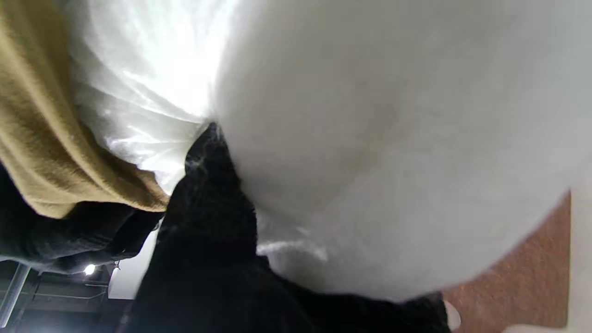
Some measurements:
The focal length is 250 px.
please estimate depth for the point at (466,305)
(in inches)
13.5 inches.
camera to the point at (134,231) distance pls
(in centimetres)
17.3 centimetres.
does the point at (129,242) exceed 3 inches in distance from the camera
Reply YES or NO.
YES.
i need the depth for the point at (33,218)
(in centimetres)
15.1 centimetres.
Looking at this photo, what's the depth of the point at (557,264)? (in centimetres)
29.4 centimetres.
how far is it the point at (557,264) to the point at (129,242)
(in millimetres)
448 millimetres.
